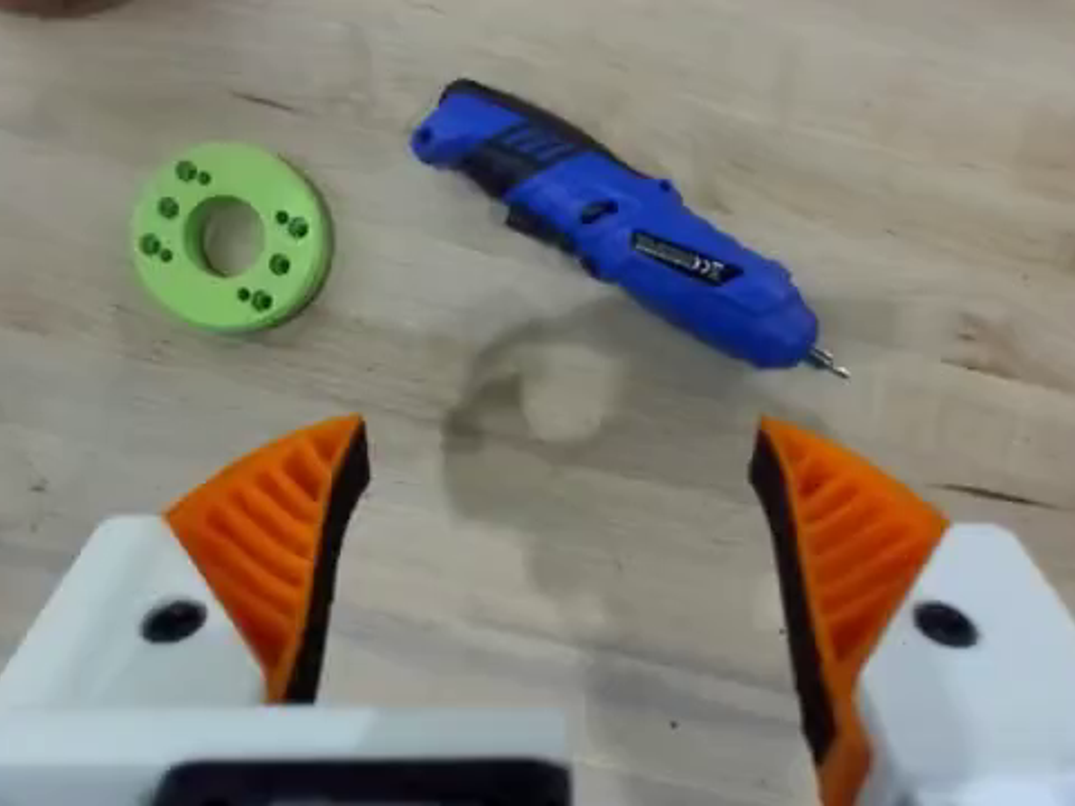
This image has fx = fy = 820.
Measured along its longest side, the screwdriver is about 200 millimetres.
The screwdriver has a width of 54 millimetres.
From the lens, the screwdriver is about 361 millimetres away.
